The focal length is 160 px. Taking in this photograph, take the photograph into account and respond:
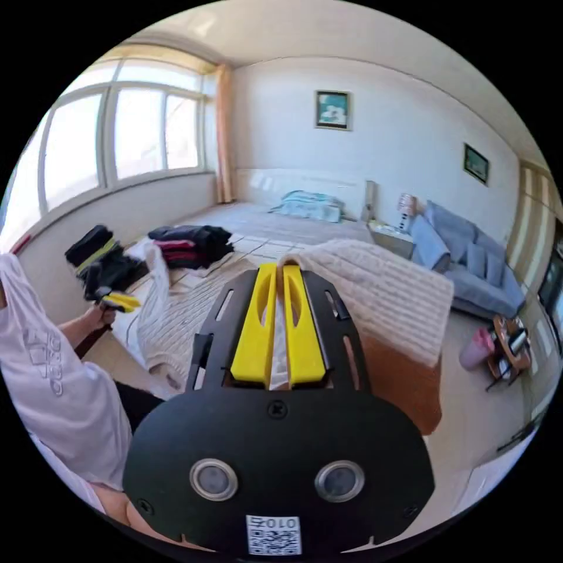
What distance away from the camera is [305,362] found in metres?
0.064

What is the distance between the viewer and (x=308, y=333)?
0.075 meters

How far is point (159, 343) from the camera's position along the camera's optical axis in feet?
1.381

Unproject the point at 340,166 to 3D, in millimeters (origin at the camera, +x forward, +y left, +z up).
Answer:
(1654, -724, 1506)

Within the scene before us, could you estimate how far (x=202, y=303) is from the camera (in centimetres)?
56.6

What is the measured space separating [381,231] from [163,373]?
7.098ft

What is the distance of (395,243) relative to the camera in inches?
64.19

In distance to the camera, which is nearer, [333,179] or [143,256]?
[143,256]

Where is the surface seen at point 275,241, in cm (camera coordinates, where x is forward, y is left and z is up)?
(108.8, 4.4, 31.1)

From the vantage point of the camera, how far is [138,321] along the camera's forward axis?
1.553 ft

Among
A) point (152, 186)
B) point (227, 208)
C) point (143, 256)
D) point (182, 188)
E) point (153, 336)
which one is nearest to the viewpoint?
point (153, 336)

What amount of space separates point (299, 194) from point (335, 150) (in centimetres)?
77.6

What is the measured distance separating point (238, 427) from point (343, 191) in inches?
90.58

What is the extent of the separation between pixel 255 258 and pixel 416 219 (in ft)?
6.621

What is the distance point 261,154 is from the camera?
1.822 meters

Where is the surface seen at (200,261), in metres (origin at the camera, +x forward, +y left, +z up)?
(0.685, 0.367, 0.117)

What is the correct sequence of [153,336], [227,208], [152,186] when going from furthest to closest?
[227,208] → [152,186] → [153,336]

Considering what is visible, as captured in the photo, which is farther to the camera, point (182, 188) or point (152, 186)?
point (182, 188)

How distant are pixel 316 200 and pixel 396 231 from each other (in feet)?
3.546

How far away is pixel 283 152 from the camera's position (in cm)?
174.3

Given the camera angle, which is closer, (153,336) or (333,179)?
(153,336)

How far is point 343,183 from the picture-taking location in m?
1.748
